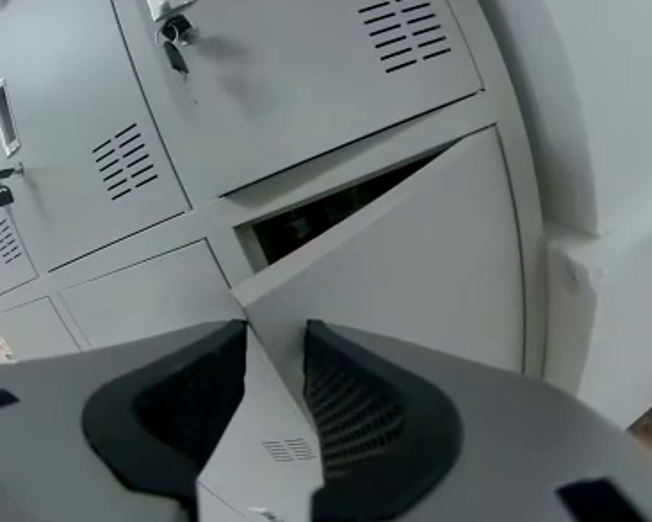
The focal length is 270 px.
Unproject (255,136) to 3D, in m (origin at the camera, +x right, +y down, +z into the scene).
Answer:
(-0.055, -0.099, 0.192)

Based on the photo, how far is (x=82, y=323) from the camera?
29.4cm

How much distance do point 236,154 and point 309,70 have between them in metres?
0.092

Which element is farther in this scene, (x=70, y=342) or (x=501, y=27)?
(x=70, y=342)

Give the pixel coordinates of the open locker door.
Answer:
(426, 257)

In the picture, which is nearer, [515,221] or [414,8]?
[414,8]

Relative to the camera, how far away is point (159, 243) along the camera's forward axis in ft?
0.803

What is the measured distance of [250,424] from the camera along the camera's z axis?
36.4cm

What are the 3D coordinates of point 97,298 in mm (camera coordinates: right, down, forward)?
(-284, 65, 275)

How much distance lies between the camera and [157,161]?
0.210m

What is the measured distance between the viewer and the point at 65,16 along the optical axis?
126 millimetres

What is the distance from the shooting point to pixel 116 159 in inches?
8.08

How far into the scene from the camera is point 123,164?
20.8cm

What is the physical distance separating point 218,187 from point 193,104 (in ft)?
0.247

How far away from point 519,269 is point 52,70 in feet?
1.871

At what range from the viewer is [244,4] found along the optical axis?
0.145m

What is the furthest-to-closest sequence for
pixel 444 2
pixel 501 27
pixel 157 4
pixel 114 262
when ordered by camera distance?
1. pixel 114 262
2. pixel 501 27
3. pixel 444 2
4. pixel 157 4

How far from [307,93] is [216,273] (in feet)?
0.632
